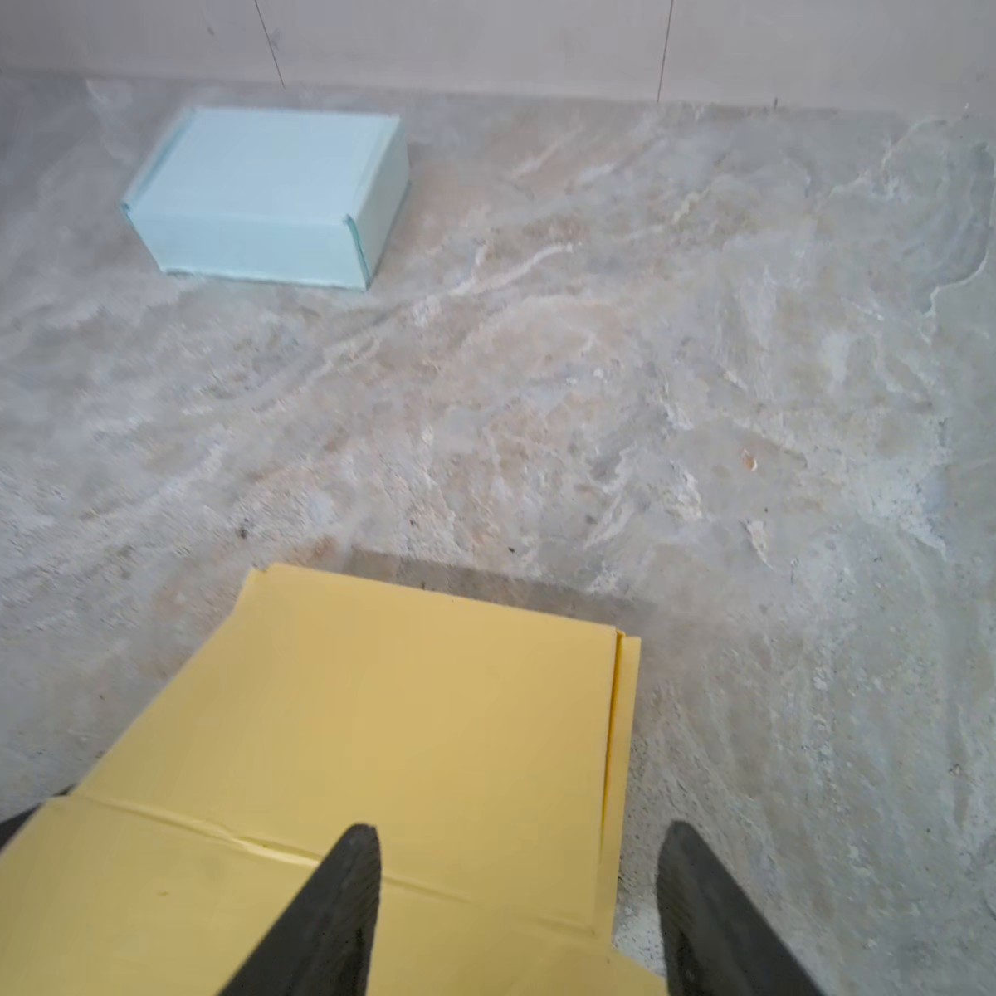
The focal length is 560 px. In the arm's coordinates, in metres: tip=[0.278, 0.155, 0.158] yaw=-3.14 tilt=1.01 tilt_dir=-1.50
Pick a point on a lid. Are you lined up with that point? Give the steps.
Lid: pixel (397, 715)
Where the gripper would land, going straight down: (541, 880)
Offset right in the image: about -0.043 m
Offset up in the image: about 0.043 m
Image right, in the arm's axes = (cos(yaw), sin(yaw)) = (cos(-3.14), sin(-3.14)) = (-1.000, -0.002)
Image up, in the arm's axes = (-sin(yaw), cos(yaw)) = (0.002, -1.000)
Move = offset right * image right + offset up * image up = -0.043 * (-1.000, -0.002) + 0.043 * (0.002, -1.000) = (0.043, -0.043) m
New position = tip + move = (0.278, 0.155) + (0.043, -0.043) = (0.321, 0.112) m
Distance to move = sqrt(0.043^2 + (-0.043)^2) = 0.061 m
Lined up (within 0.02 m)? 0.061 >= 0.02, so no
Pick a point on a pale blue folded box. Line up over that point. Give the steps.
Pale blue folded box: pixel (266, 199)
Where the gripper would land, going straight down: (541, 880)
Offset right in the image: about -0.153 m
Offset up in the image: about 0.337 m
Image right, in the arm's axes = (cos(yaw), sin(yaw)) = (cos(-3.14), sin(-3.14)) = (-1.000, -0.002)
Image up, in the arm's axes = (-sin(yaw), cos(yaw)) = (0.002, -1.000)
Move = offset right * image right + offset up * image up = -0.153 * (-1.000, -0.002) + 0.337 * (0.002, -1.000) = (0.154, -0.337) m
New position = tip + move = (0.278, 0.155) + (0.154, -0.337) = (0.432, -0.182) m
Distance to move = sqrt(0.154^2 + (-0.337)^2) = 0.371 m
Lined up before the move (within 0.02 m)? 0.371 >= 0.02, so no
